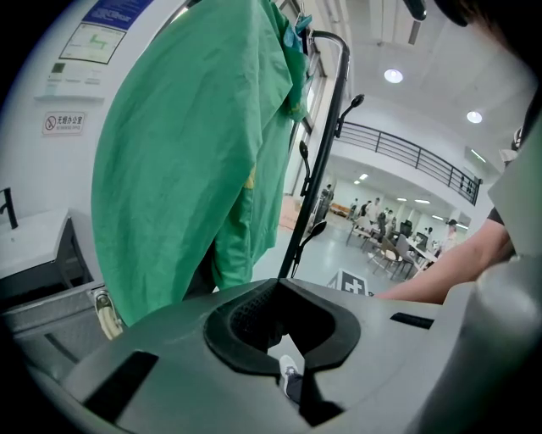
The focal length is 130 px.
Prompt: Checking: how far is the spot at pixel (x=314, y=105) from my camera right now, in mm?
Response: The camera is 2737 mm from the spot at pixel (x=314, y=105).

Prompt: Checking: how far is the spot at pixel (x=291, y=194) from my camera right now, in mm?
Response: The camera is 3575 mm from the spot at pixel (x=291, y=194).

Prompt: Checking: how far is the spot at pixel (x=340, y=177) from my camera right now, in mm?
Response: The camera is 4102 mm from the spot at pixel (x=340, y=177).

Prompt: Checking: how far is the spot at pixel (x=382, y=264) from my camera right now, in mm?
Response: The camera is 2347 mm from the spot at pixel (x=382, y=264).

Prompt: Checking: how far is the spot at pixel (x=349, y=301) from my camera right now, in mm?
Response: The camera is 62 mm from the spot at pixel (x=349, y=301).

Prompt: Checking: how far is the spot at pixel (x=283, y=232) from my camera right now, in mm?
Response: The camera is 2740 mm from the spot at pixel (x=283, y=232).

